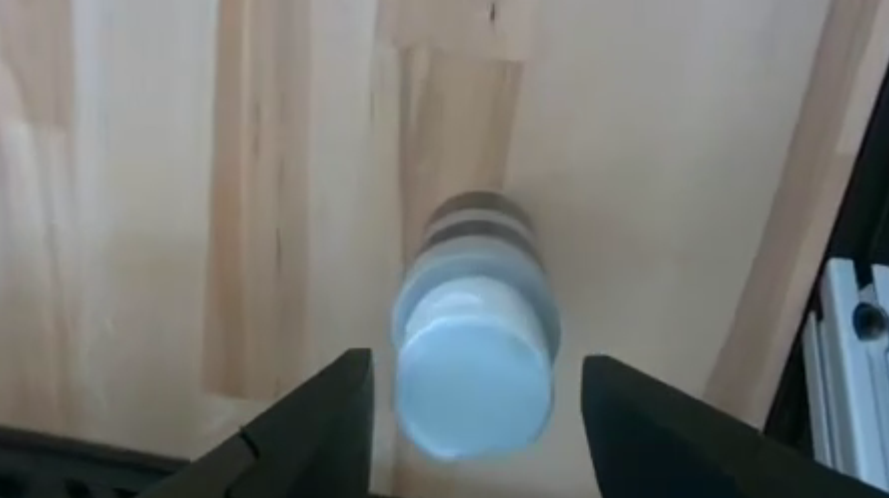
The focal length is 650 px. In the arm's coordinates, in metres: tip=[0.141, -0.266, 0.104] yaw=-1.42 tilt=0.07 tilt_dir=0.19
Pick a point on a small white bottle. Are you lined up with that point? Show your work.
Small white bottle: pixel (475, 313)
Spot straight below the gripper: (480, 379)
Error right in the picture ≈ -0.001 m
Error up in the picture ≈ 0.012 m
Picture right, in the arm's axes = (cos(yaw), sin(yaw)) = (cos(-1.42), sin(-1.42)) = (0.150, -0.989)
Picture up, in the arm's axes = (-sin(yaw), cos(yaw)) = (0.989, 0.150)
Move = error right × picture right + error up × picture up = -0.001 × (0.150, -0.989) + 0.012 × (0.989, 0.150) = (0.012, 0.003) m
Goal = tip + move = (0.141, -0.266) + (0.012, 0.003) = (0.153, -0.263) m
Distance to move = √(0.012² + 0.003²) = 0.012 m
Lined up (within 0.02 m)? 0.012 < 0.02, so yes
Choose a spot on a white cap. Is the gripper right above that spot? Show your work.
White cap: pixel (475, 359)
Spot straight below the gripper: (480, 379)
Error right in the picture ≈ -0.001 m
Error up in the picture ≈ 0.005 m
Picture right, in the arm's axes = (cos(yaw), sin(yaw)) = (cos(-1.42), sin(-1.42)) = (0.150, -0.989)
Picture up, in the arm's axes = (-sin(yaw), cos(yaw)) = (0.989, 0.150)
Move = error right × picture right + error up × picture up = -0.001 × (0.150, -0.989) + 0.005 × (0.989, 0.150) = (0.005, 0.002) m
Goal = tip + move = (0.141, -0.266) + (0.005, 0.002) = (0.146, -0.264) m
Distance to move = √(0.005² + 0.002²) = 0.005 m
Lined up (within 0.02 m)? 0.005 < 0.02, so yes
